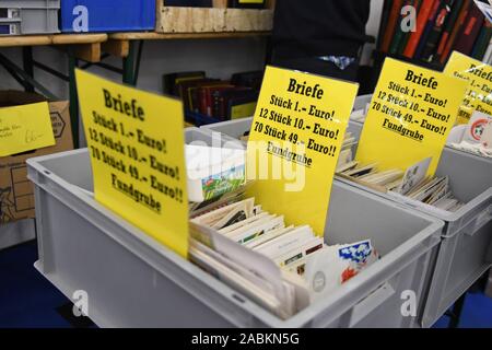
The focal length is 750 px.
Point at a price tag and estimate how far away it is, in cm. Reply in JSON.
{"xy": [138, 155], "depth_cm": 101.2}
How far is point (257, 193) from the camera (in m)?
1.363
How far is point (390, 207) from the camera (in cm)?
123.8
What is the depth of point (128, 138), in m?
1.016
